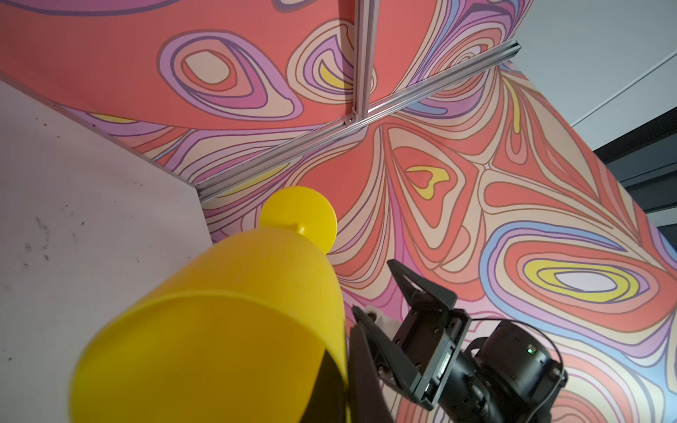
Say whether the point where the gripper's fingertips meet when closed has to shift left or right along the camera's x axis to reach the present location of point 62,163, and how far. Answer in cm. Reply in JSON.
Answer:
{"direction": "left", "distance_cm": 31.9}

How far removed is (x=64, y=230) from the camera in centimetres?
24.4

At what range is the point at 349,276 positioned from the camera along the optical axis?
55.5cm

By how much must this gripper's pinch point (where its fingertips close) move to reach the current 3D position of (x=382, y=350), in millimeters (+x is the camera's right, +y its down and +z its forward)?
(40, 75, 128)

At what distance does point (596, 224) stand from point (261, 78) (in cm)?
79.9

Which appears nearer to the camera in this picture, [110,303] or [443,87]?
[110,303]

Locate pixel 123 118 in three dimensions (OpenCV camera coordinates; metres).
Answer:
(-0.348, -0.134, 0.378)

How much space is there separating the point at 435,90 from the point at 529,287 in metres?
0.524

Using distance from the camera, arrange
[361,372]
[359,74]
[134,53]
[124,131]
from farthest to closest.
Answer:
[359,74] → [124,131] → [134,53] → [361,372]

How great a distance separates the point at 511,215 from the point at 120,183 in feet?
2.516

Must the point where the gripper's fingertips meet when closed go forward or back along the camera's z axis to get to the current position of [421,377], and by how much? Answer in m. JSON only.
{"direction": "forward", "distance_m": 0.123}

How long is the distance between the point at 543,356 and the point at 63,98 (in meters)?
0.665

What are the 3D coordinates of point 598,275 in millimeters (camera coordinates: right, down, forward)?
(574, 141, 526)

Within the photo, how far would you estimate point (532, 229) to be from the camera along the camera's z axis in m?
0.558

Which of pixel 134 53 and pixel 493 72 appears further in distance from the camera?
pixel 493 72

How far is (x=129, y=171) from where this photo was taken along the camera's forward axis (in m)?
0.369

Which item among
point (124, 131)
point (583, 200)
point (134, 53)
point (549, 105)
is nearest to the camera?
point (134, 53)

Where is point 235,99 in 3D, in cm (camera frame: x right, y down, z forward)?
(-20.1, -19.3, 45.2)

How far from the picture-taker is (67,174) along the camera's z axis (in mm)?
271

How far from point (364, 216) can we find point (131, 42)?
1.605 feet

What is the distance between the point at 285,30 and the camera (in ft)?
1.267

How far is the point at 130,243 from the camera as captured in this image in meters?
0.315

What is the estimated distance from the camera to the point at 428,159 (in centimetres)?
62.3

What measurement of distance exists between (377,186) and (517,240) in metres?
0.348

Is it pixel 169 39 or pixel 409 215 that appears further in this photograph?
pixel 409 215

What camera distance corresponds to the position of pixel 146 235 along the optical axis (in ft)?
1.139

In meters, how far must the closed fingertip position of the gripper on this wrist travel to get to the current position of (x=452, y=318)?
0.222
